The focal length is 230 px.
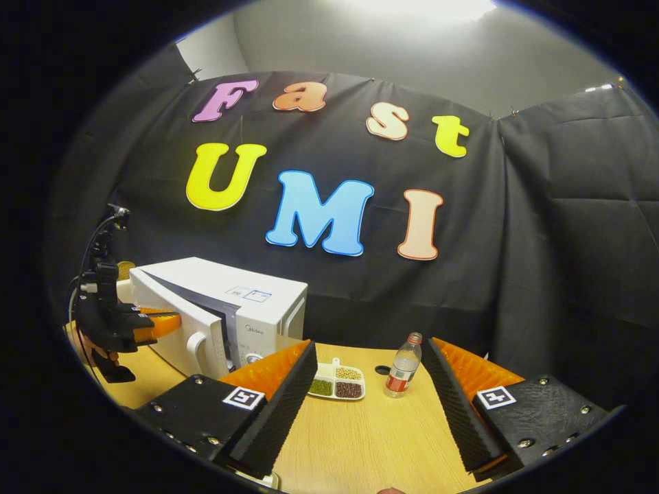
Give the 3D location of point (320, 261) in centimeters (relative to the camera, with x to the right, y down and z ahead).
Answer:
(-3.3, 5.5, 76.0)

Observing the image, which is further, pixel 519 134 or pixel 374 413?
pixel 519 134

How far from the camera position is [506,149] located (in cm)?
66.4

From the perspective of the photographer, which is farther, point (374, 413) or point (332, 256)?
point (332, 256)

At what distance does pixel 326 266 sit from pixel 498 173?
852 millimetres

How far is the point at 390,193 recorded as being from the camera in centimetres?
75.2

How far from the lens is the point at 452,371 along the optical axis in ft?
0.29

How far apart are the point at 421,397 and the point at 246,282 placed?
1.792 ft

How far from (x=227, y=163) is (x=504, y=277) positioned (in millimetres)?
1171

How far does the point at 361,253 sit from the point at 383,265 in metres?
0.09

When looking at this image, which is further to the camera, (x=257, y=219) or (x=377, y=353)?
(x=257, y=219)

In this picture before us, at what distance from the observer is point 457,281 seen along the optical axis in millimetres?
723

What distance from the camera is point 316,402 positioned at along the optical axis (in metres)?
0.37

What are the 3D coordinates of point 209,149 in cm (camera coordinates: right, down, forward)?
(-52.9, -45.2, 74.3)

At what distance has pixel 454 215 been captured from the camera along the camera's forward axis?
73.9cm

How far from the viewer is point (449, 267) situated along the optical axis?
2.417 ft

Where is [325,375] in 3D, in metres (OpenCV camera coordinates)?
(-0.026, 0.363, 0.466)

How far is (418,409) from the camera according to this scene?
0.34 m

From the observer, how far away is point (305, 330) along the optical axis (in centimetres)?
76.0

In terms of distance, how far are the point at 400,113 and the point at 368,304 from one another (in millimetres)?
910

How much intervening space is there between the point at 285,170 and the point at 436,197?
57.9 centimetres
